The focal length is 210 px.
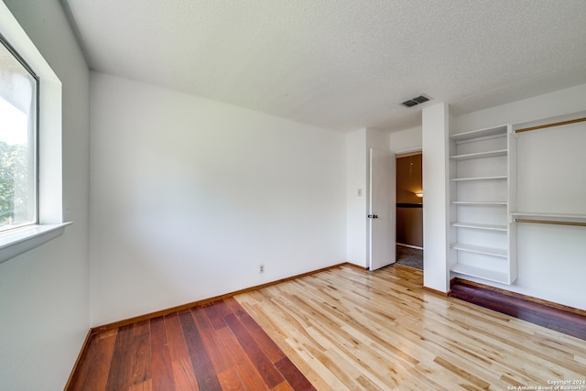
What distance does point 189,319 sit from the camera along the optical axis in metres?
2.24

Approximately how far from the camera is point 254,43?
5.50 feet

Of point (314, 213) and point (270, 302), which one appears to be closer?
point (270, 302)

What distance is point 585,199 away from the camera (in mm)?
2279

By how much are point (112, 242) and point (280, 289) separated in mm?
1986

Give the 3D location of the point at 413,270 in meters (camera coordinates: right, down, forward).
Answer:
(2.07, 1.29, 3.69)

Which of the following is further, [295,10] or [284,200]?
[284,200]

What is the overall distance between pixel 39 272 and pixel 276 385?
154 cm

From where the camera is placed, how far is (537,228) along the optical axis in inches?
102

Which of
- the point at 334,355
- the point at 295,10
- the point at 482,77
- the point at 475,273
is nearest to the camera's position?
the point at 295,10

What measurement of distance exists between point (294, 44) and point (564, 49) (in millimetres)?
2194

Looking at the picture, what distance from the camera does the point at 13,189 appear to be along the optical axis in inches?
42.6

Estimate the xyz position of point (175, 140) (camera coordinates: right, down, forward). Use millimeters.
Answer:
(-1296, -605, 2361)

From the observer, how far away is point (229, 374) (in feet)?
5.11

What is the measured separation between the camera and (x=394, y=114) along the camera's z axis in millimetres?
3092

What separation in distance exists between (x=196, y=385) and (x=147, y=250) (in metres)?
1.34

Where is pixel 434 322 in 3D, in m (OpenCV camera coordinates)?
(1.42, 1.28, 2.15)

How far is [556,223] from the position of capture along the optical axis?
2428mm

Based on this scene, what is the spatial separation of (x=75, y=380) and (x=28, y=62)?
80.2 inches

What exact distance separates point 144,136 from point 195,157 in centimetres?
51

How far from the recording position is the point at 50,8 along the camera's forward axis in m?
1.21

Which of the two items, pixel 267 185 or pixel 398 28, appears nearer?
pixel 398 28

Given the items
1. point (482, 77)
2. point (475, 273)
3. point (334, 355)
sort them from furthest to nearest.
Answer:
point (475, 273) > point (482, 77) > point (334, 355)
